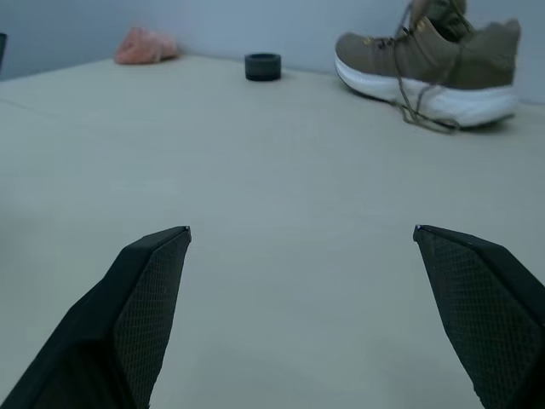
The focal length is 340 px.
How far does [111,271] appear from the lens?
0.068 m

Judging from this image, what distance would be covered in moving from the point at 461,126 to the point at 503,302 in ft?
1.252

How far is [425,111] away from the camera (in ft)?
1.320

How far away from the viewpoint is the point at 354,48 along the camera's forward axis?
0.486 meters

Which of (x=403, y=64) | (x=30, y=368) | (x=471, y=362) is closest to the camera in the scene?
(x=30, y=368)

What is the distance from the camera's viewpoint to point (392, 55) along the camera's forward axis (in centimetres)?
43.1

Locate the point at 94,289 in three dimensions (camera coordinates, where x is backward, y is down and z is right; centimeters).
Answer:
(-6.5, 1.6, -3.4)

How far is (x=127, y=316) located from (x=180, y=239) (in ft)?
0.116

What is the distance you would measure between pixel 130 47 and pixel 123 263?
0.699 metres

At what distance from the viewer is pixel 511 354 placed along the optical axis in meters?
0.062

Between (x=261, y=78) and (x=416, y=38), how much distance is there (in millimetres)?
246

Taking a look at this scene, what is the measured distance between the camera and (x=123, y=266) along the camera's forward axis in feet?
0.228

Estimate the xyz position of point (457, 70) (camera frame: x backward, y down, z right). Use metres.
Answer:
(-0.377, -0.152, 0.214)

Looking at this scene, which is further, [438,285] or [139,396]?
[438,285]

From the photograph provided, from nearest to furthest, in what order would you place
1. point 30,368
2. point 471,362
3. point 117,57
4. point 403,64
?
point 30,368, point 471,362, point 403,64, point 117,57

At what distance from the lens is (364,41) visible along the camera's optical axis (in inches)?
18.93

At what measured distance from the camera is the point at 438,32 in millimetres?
399

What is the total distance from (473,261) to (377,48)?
447mm

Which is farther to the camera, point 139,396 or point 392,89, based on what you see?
point 392,89

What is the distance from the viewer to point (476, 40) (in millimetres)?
366

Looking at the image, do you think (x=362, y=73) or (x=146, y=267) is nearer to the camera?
(x=146, y=267)

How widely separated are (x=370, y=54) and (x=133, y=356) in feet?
1.602

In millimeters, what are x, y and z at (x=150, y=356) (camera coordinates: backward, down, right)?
(-70, 32, -25)
